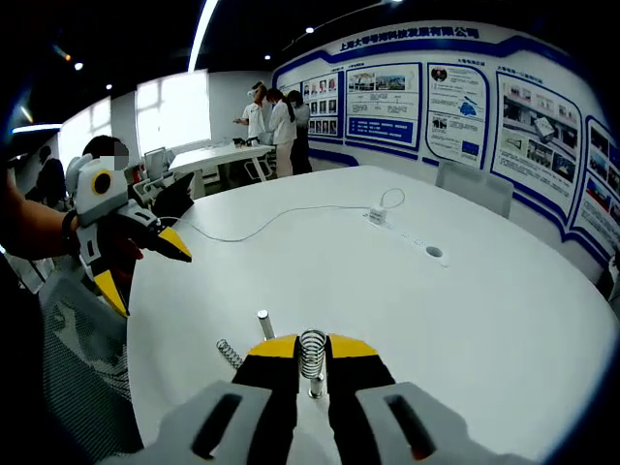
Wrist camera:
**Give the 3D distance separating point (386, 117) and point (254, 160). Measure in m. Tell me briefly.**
Roughly 1.636 metres in a straight line.

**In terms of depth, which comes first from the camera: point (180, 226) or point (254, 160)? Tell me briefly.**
Point (180, 226), by the look of it.

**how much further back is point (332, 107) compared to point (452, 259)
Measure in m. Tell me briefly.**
2.303 metres more distance.

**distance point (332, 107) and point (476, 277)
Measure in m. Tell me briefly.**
Approximately 3.171 metres.

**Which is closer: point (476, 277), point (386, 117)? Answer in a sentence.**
Point (476, 277) is the nearer one.

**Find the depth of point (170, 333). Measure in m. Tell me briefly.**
0.219 metres from the camera.

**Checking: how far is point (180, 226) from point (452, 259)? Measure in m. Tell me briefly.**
roughly 0.703 metres

